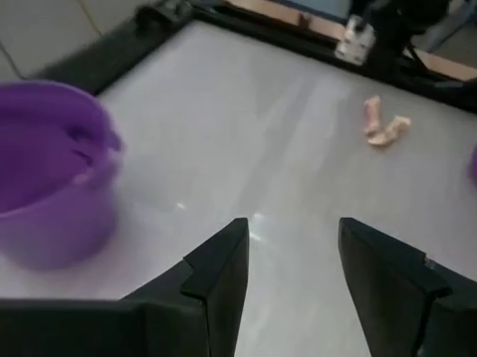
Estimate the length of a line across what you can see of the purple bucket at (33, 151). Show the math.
True size ≈ 16.4 cm
Edge pixels: (31, 82), (31, 267)
Apparent size = 267 − 82 = 185 px
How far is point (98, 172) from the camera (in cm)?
23.8
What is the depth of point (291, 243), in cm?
35.2
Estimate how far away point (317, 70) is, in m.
0.574
